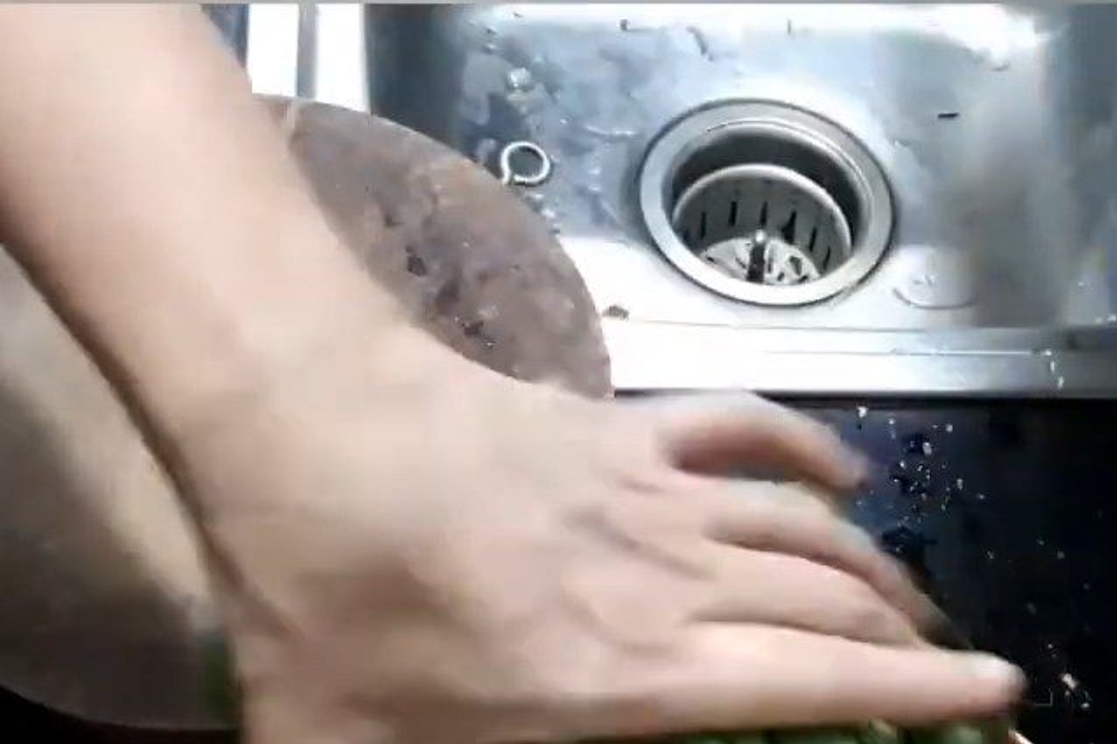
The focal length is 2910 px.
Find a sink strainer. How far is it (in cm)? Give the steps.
Pixel: (765, 203)
Opposite edges: (643, 174), (890, 233)
Size in the image = √((890 − 643)² + (233 − 174)²) = 254 px
Real size ≈ 11.3 cm
Distance = focal length × real size / size in the image = 2910 × 11.3 / 254 = 129.5 cm
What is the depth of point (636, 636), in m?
0.83
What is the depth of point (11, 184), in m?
0.81
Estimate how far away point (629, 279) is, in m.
1.24
